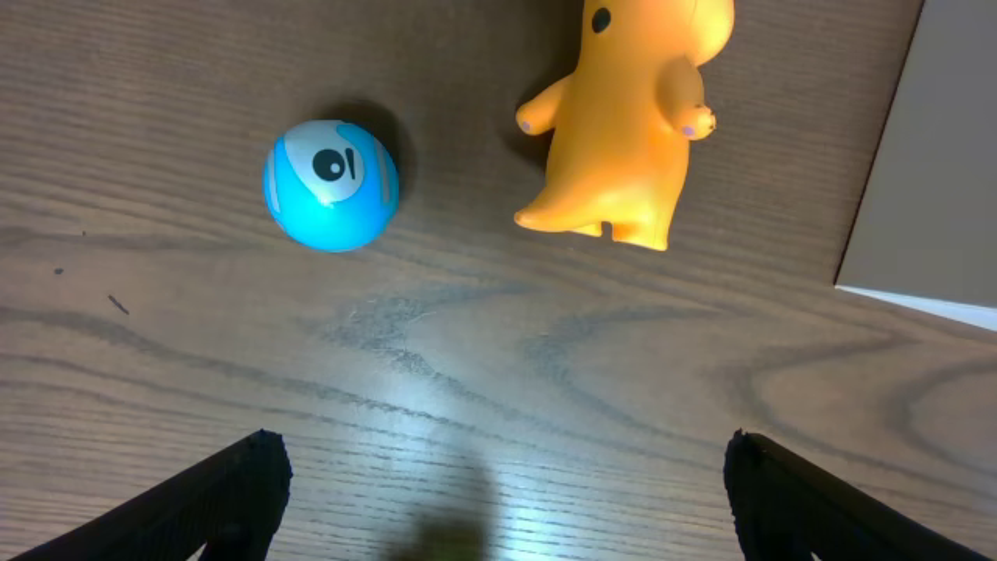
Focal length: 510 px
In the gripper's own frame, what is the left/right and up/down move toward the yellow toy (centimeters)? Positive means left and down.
-5.1, -4.4
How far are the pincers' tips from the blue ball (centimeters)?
15.1
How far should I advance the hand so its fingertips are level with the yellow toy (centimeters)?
14.5
